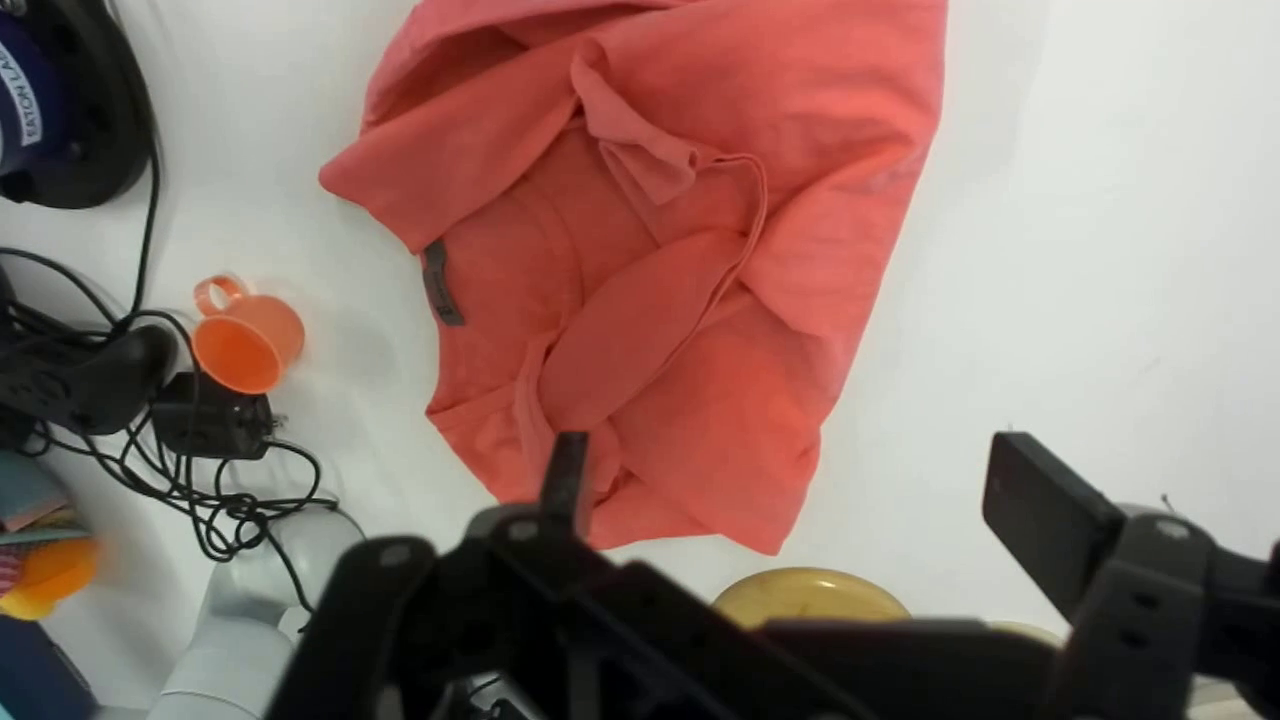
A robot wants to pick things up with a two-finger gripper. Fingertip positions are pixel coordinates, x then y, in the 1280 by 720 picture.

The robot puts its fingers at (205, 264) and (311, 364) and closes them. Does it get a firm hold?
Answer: Yes

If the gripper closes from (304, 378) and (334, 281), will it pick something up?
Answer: No

